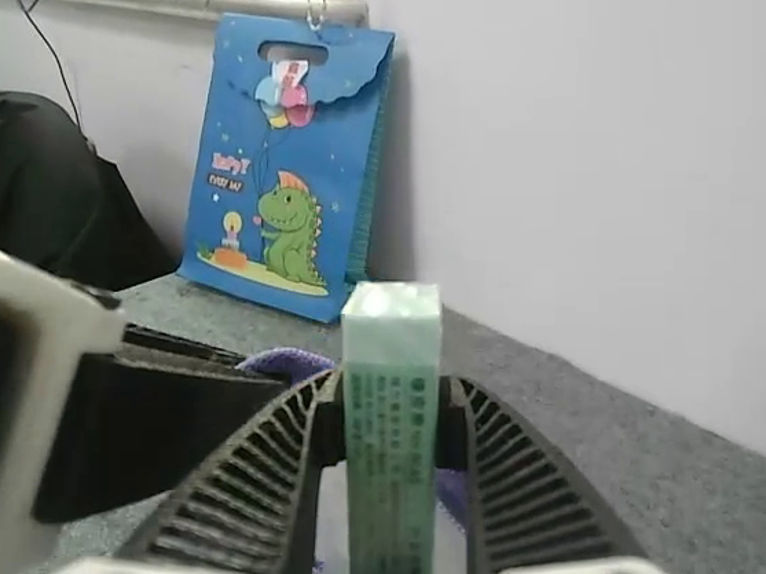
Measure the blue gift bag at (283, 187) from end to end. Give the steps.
True span ≈ 25.9 cm
Endpoints: (267, 306), (307, 25)
Apparent span = sqrt((307 - 267)^2 + (306 - 25)^2) = 284 px
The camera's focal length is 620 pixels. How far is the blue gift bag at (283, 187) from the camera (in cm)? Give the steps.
Depth = focal length * true span / apparent span = 620 * 25.9 / 284 = 56.5 cm
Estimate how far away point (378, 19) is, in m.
0.566
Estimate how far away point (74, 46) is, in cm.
94.1
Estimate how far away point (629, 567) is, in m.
0.077
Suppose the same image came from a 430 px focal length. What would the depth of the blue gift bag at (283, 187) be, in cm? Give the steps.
Depth = focal length * true span / apparent span = 430 * 25.9 / 284 = 39.2 cm
